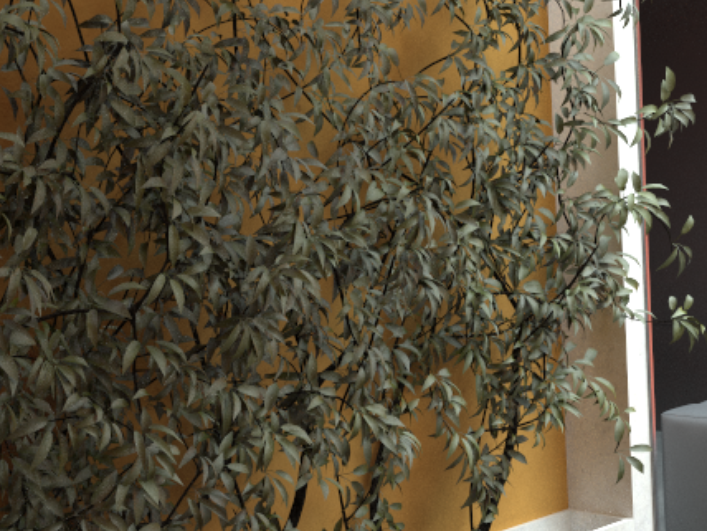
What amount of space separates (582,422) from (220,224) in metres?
1.92

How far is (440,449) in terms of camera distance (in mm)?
4443

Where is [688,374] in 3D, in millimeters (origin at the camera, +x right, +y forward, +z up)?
(1858, 8241, -602)

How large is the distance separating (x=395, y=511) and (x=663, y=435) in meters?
1.32

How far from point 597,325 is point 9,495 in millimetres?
2292

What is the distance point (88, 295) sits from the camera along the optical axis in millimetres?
3260

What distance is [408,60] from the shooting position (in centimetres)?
432

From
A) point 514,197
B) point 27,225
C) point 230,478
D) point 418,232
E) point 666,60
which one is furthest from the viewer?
point 666,60

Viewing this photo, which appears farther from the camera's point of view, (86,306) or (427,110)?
(427,110)

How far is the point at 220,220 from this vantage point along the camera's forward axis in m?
3.38

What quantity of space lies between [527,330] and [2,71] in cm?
204

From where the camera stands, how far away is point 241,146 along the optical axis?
3350 mm

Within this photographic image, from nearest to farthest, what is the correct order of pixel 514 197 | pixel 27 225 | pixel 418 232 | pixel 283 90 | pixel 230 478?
pixel 27 225 → pixel 230 478 → pixel 418 232 → pixel 283 90 → pixel 514 197

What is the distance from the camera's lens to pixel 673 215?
8211 millimetres

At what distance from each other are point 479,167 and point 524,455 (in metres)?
0.85

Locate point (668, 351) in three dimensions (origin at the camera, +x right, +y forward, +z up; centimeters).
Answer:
(177, 832, -48)

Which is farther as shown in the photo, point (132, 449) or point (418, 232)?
point (418, 232)

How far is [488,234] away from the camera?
4496 millimetres

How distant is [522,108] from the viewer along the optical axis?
14.4ft

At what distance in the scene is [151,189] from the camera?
329 centimetres

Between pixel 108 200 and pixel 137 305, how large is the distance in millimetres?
285

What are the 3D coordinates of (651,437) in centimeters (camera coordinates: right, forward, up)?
(97, 482, -56)
